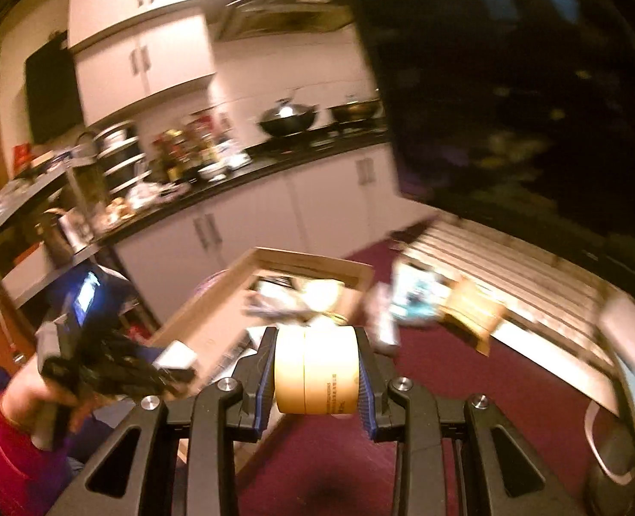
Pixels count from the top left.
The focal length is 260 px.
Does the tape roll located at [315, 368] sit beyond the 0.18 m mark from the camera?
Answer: nope
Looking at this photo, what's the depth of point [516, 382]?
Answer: about 0.187 m
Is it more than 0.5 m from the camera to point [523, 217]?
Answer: nope
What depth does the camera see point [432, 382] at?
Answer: about 0.222 m
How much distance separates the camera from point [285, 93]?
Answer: about 1.345 m
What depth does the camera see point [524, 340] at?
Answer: about 0.216 m
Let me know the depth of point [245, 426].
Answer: about 0.064 m
